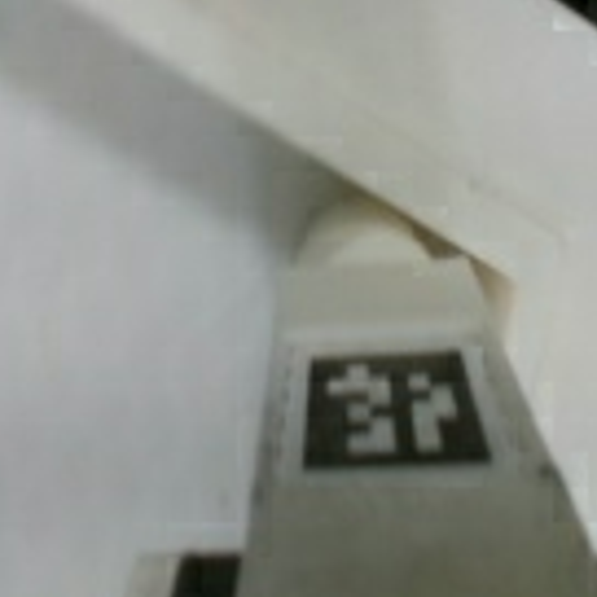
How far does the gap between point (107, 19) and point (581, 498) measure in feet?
0.304

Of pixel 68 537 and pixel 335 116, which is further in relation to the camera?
pixel 68 537

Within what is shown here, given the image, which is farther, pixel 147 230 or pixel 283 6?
pixel 147 230

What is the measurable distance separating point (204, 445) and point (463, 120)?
0.220ft

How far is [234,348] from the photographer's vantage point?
0.145 meters

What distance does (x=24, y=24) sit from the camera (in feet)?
0.444

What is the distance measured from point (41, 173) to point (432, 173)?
76 mm

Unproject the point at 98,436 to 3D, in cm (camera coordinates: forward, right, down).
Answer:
(14.7, -4.1, 1.6)

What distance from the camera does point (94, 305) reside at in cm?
14.3

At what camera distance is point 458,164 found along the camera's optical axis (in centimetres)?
11.4

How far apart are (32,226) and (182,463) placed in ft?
0.130

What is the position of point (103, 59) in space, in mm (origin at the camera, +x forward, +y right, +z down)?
(136, -38, -26)

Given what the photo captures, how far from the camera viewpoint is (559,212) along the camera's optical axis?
0.116m

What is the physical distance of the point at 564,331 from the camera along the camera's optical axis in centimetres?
11.8

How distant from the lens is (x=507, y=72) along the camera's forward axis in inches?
4.42

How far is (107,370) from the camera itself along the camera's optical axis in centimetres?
14.5

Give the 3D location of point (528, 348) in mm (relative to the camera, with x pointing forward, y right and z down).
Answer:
(119, 40, 5)

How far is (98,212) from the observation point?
14.1 cm

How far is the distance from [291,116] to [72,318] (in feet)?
0.186

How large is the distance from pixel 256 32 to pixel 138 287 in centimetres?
4.7

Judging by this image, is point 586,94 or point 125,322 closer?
point 586,94
